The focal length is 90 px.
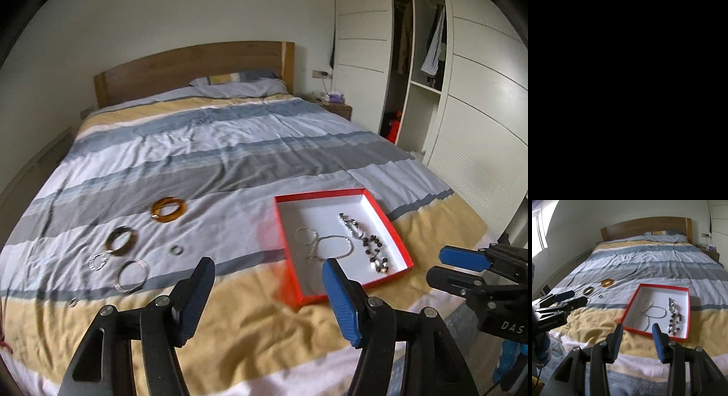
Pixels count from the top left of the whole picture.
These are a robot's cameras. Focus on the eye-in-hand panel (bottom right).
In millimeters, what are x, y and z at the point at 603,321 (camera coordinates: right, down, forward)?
(-100, 88, 332)

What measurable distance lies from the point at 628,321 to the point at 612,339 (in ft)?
0.779

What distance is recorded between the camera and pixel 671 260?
0.608m

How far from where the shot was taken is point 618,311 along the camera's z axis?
35.9 centimetres

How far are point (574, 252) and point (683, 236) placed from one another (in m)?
2.113

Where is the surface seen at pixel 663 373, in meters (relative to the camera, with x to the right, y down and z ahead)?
(0.080, 0.188, 0.162)

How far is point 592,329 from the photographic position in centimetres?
30.5

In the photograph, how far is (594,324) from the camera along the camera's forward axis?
331mm

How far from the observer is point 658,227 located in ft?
4.293

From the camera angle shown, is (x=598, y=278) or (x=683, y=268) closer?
(x=683, y=268)

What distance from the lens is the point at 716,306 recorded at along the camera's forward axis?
9.44 inches

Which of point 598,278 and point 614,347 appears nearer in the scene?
point 614,347

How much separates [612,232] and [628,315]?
1985 millimetres

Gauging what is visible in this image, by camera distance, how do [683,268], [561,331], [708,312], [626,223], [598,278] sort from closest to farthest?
[708,312] < [561,331] < [683,268] < [598,278] < [626,223]

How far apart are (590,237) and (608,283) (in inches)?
82.88

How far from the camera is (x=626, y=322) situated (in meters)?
0.309

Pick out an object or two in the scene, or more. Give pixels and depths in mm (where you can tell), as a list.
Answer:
- window [532,238]
- amber bangle [607,282]
- red box [687,305]
- dark bead bracelet [675,323]
- silver chain [651,311]
- watch [671,304]: 317 mm

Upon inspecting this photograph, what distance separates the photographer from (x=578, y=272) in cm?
88.2
